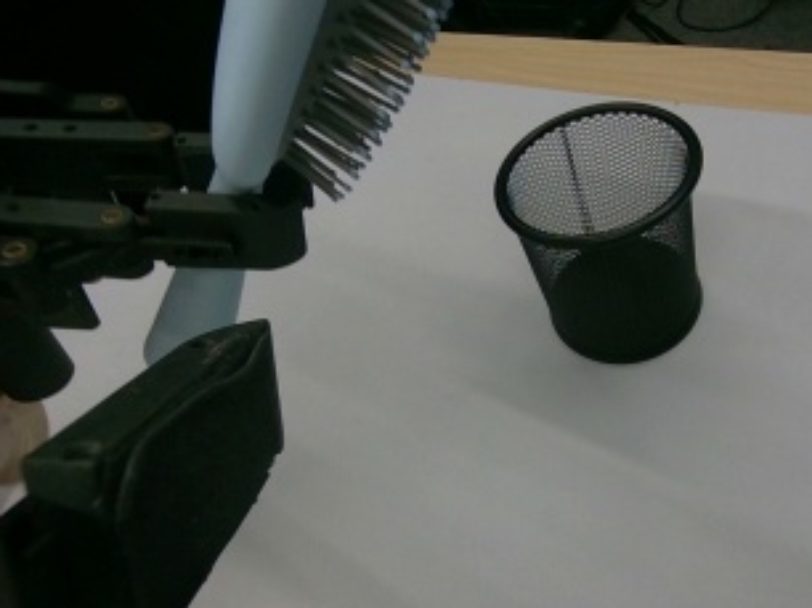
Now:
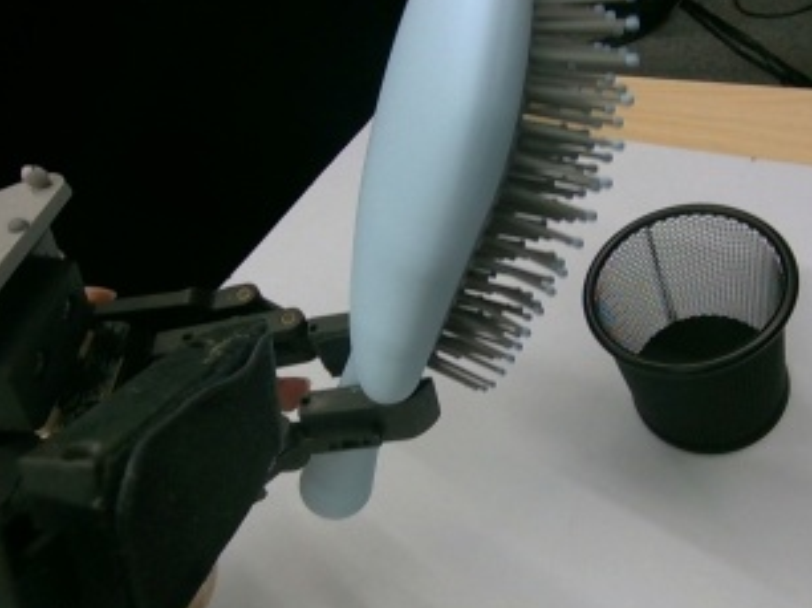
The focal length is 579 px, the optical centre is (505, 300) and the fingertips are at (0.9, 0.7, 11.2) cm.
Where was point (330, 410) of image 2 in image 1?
[178, 207]
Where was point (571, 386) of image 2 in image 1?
[480, 296]
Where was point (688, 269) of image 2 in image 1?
[604, 178]
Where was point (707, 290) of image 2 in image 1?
[622, 198]
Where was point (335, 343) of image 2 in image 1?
[203, 159]
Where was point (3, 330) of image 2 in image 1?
out of view
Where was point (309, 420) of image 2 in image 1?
[156, 221]
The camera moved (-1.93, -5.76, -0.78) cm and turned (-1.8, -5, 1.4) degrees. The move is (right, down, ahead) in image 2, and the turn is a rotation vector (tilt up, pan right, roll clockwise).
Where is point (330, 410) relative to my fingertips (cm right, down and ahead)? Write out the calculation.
In image 1: (178, 207)
Lens distortion: small
Without the rotation = (178, 207) rotated by (1.8, 5, -1.4) degrees = (238, 200)
Shift in y = 200 − 410 = -210 px
Pixels from centre = 200 − 300 = -100 px
Depth = (focal length × move down − pixels from centre × move ahead) ÷ shift = (579 × (-5.76) − (-100) × (-0.78)) ÷ (-210) = (-3335.04 − 78) ÷ (-210) = -3413.04 ÷ (-210) = 16.3 cm
Right of the camera = (x − centre x) × depth ÷ focal length = (330 − 505) × 16.3 ÷ 579 = -4.9 cm
Down from the camera = (y − centre y) × depth ÷ focal length = (410 − 300) × 16.3 ÷ 579 = 3.1 cm
Offset = (right, down, depth) − fingertips = (-4.9, 3.1, 16.3) − (0.9, 0.7, 11.2) = (-5.8, 2.4, 5.1) cm
Would closing now pinch that exact spot? no
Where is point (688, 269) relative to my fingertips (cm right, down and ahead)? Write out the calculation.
In image 1: (604, 178)
Lens distortion: small
Without the rotation = (604, 178) rotated by (1.8, 5, -1.4) degrees = (655, 153)
Shift in y = 153 − 269 = -116 px
Pixels from centre = 153 − 300 = -147 px
Depth = (focal length × move down − pixels from centre × move ahead) ÷ shift = (579 × (-5.76) − (-147) × (-0.78)) ÷ (-116) = (-3335.04 − 114.66) ÷ (-116) = -3449.7 ÷ (-116) = 29.7 cm
Right of the camera = (x − centre x) × depth ÷ focal length = (688 − 505) × 29.7 ÷ 579 = 9.4 cm
Down from the camera = (y − centre y) × depth ÷ focal length = (269 − 300) × 29.7 ÷ 579 = -1.6 cm
Offset = (right, down, depth) − fingertips = (9.4, -1.6, 29.7) − (0.9, 0.7, 11.2) = (8.5, -2.3, 18.5) cm
Would closing now pinch that exact spot? no
